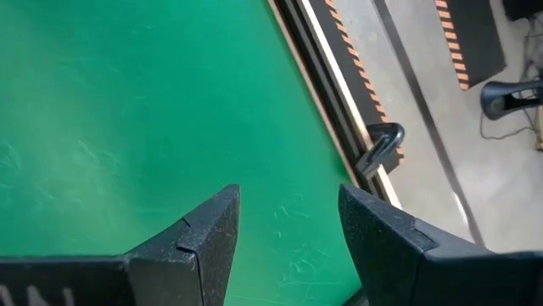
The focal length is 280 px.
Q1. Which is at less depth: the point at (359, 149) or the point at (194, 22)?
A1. The point at (194, 22).

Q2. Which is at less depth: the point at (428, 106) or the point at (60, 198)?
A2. The point at (60, 198).

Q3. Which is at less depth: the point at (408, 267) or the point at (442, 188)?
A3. The point at (408, 267).

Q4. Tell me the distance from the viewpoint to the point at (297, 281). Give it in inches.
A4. ~12.1 inches.

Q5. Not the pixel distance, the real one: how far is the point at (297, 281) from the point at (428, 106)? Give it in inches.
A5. ~66.1 inches.

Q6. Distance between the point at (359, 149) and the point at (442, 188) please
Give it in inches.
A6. ~64.9 inches.

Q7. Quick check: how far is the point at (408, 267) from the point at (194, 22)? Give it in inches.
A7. ~11.2 inches.

